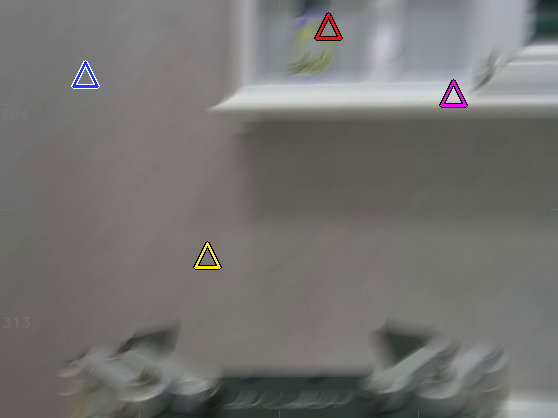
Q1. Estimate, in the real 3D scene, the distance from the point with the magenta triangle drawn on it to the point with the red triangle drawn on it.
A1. Approx. 18.1 centimetres.

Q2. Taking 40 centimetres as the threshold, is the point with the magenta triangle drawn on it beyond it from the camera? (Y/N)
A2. Y.

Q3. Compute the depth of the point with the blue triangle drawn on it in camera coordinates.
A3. Approx. 65.8 centimetres.

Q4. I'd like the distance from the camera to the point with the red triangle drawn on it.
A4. Approx. 57.6 centimetres.

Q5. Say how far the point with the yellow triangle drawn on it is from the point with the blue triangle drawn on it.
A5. Approx. 33.1 centimetres.

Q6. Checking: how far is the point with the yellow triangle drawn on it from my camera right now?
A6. Approx. 64.4 centimetres.

